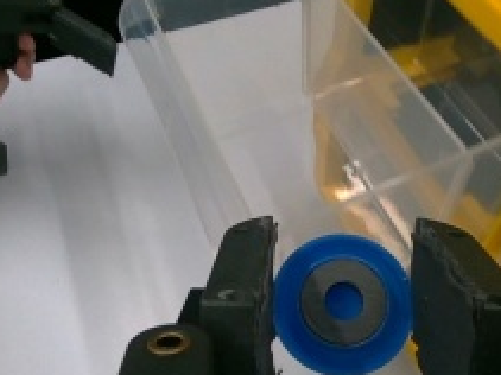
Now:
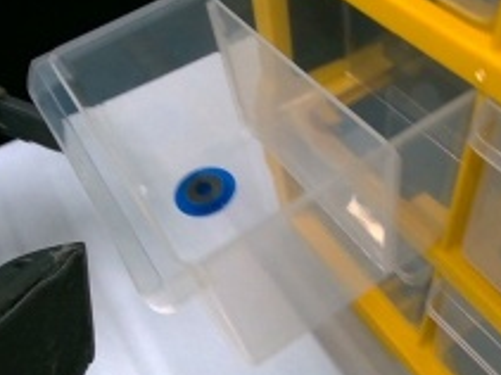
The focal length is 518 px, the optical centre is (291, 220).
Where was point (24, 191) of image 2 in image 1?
[60, 106]
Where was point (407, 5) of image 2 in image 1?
out of view
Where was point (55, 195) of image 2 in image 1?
[90, 117]
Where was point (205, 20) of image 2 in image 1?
out of view
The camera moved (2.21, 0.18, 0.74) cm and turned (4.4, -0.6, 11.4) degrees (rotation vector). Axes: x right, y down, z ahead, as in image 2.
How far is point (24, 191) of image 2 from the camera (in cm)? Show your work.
Match in image 1: (60, 106)
Lens distortion: small
With the camera's turn undone = (60, 106) rotated by (-4.4, 0.6, -11.4) degrees = (55, 194)
Parallax in x = 55 - 24 = 31 px
Pixels from centre = 55 - 291 = -236 px
Depth = (focal length × move right - pixels from centre × move ahead) / parallax = (518 × 2.21 - (-236) × 0.74) / 31 = (1144.78 - (-174.64)) / 31 = 1319.42 / 31 = 42.6 cm
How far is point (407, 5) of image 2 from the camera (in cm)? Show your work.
Match in image 1: out of view, so can't triangulate
Depth by eye ≈ 15.7 cm
